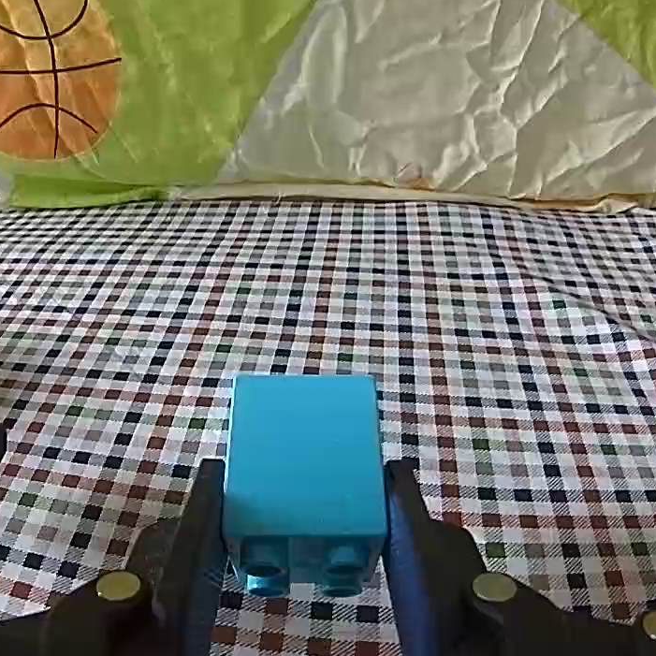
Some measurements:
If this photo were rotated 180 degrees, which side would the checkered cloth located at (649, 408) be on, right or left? left
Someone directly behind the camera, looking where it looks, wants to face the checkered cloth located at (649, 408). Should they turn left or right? right
